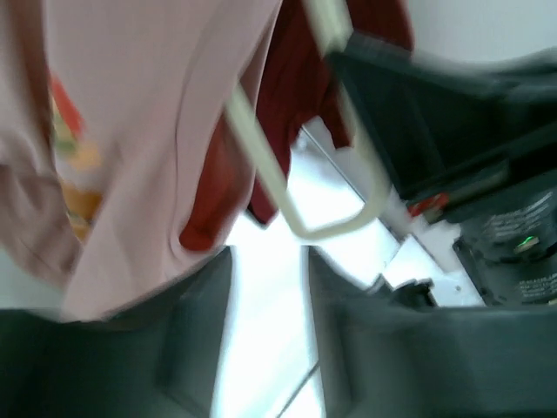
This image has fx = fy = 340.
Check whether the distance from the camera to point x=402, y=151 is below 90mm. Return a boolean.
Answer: false
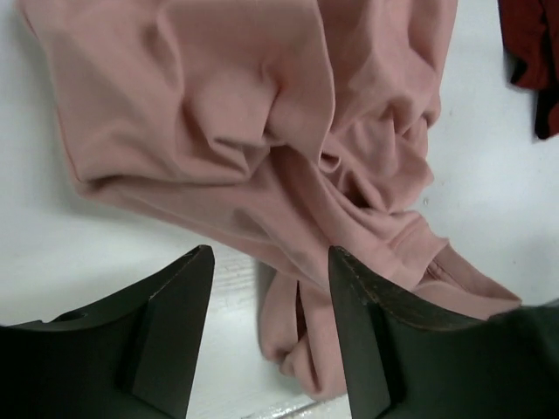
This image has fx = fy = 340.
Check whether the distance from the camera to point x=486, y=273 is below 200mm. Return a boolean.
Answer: false
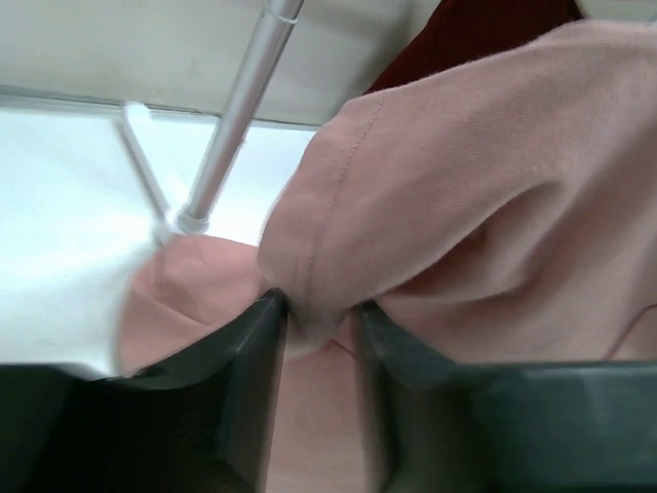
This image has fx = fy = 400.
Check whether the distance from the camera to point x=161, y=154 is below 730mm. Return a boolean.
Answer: true
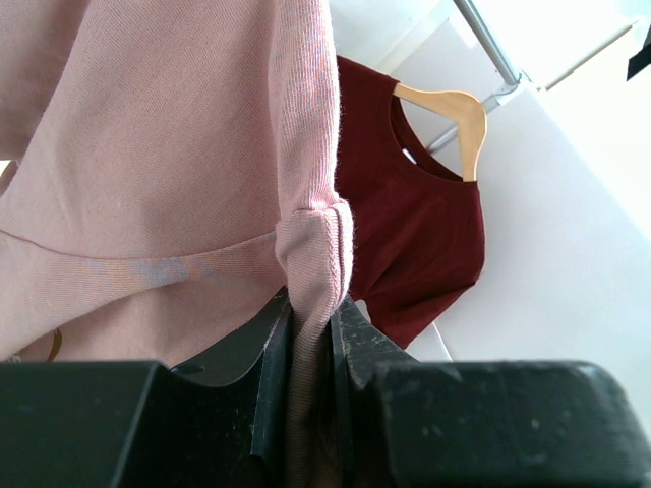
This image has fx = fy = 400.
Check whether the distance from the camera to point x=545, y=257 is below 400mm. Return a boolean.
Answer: false
